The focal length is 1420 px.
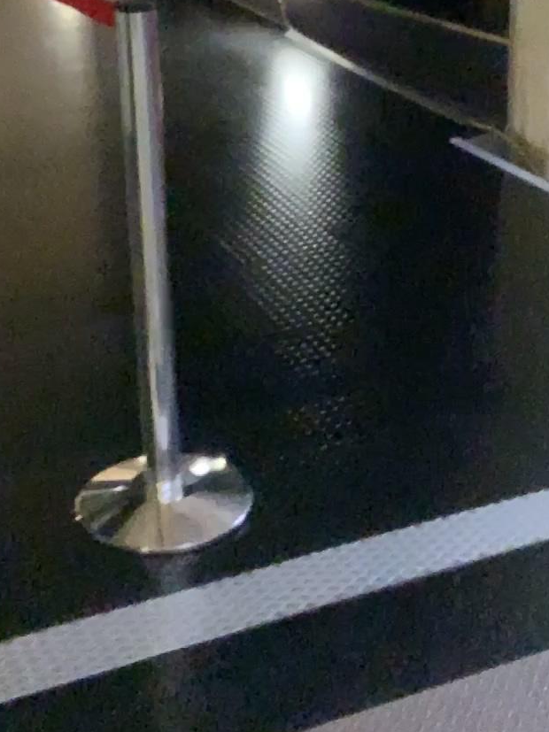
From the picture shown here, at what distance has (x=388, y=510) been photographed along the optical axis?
2.85 meters

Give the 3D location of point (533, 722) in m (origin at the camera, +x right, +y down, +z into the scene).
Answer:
(0.41, 0.56, 2.30)

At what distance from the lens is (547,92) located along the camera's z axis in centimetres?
474

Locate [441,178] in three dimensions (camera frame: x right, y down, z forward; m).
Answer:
(0.54, -0.61, 4.56)

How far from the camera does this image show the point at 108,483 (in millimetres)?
2930

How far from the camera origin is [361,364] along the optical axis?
3.42 m

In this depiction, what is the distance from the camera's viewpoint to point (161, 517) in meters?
2.81

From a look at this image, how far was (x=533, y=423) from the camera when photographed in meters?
3.16

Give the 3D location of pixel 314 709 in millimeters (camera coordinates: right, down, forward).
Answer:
(64, 544, 2327)

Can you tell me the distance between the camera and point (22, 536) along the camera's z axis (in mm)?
2766

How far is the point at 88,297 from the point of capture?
3688mm

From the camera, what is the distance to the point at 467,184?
451 centimetres
